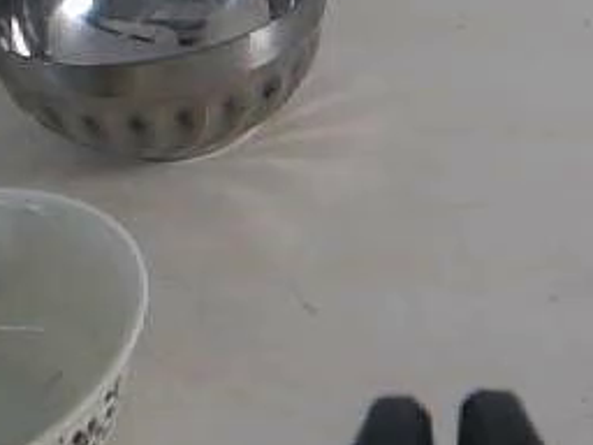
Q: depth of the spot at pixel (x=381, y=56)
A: 51.8 centimeters
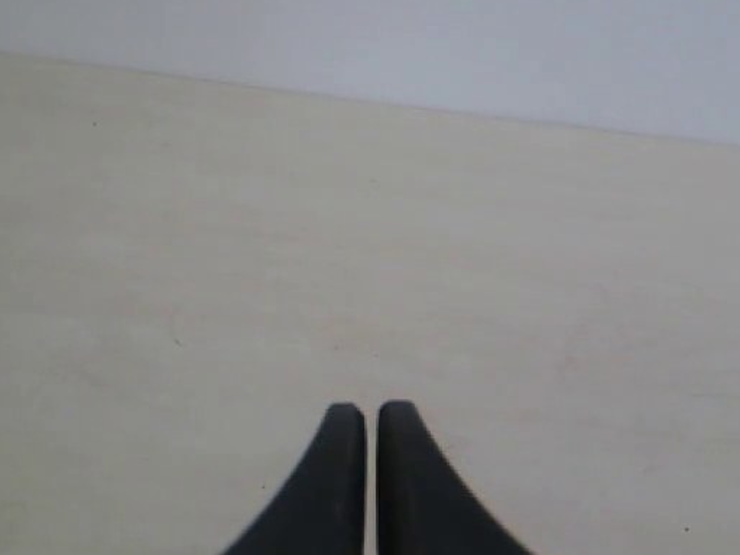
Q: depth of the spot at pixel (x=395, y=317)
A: 41.3 centimeters
